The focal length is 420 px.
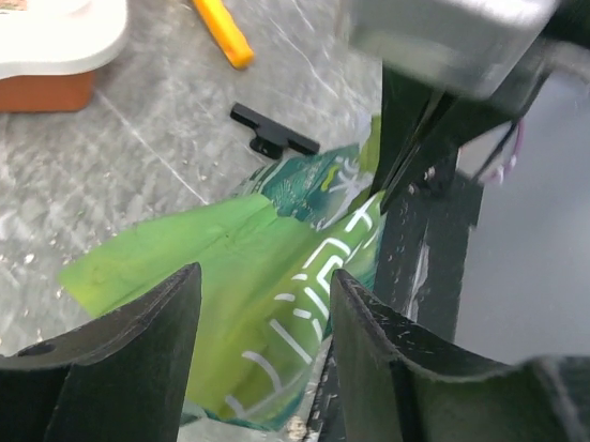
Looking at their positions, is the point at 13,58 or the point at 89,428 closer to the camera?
the point at 89,428

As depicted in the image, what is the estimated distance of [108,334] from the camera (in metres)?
0.08

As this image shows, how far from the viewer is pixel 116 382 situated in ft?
0.24

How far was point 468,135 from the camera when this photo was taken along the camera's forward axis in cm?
17.1

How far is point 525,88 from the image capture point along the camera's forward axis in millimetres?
134

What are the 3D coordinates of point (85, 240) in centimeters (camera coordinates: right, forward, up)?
(-17.2, 33.8, -1.6)

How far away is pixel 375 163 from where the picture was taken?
0.25 m

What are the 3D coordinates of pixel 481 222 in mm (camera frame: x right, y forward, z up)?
(213, 485, -1)

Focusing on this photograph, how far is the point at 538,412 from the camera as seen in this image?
1.41 inches

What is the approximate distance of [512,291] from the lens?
45.8 cm

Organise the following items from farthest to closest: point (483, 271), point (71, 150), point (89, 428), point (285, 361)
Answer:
point (483, 271) → point (71, 150) → point (285, 361) → point (89, 428)

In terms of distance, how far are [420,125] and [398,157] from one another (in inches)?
0.97

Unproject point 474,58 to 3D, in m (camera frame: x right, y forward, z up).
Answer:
(0.038, 0.091, 0.035)

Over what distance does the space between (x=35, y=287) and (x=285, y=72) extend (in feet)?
1.11

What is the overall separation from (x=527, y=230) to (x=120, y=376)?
20.80 inches

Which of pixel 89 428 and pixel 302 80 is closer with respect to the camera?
pixel 89 428

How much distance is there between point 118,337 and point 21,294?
0.28 m

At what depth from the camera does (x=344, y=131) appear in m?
0.48

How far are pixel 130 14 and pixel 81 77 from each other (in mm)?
154

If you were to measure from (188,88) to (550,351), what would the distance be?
468 millimetres

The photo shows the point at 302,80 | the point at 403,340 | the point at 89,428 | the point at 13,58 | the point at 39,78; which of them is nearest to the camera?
the point at 89,428

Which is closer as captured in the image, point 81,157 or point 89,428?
point 89,428

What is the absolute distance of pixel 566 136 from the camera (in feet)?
2.01
